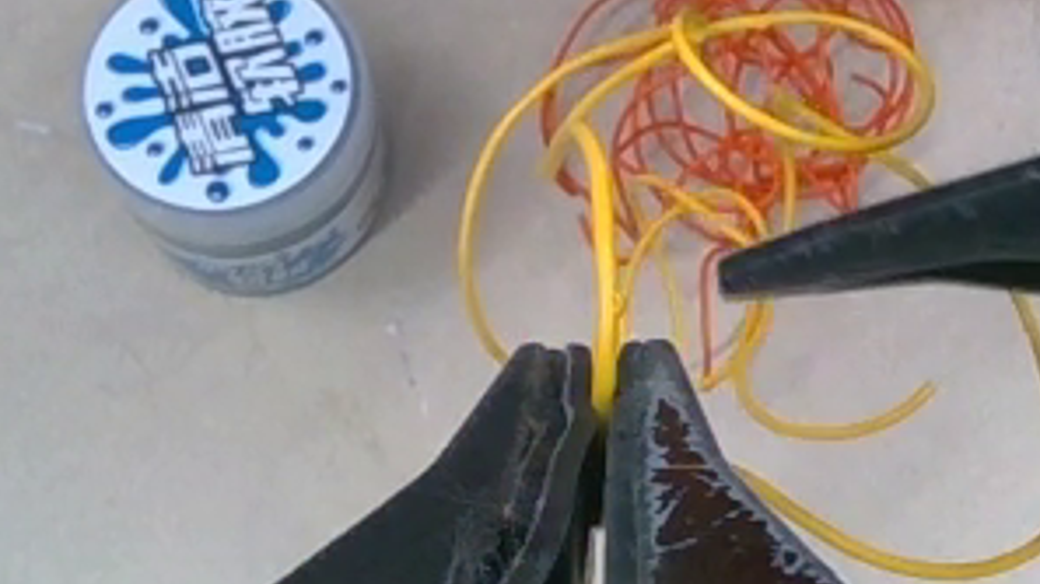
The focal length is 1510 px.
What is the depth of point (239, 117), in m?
0.33
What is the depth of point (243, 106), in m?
0.34
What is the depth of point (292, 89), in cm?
33.8
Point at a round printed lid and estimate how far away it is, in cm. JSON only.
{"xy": [222, 89], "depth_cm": 33.6}
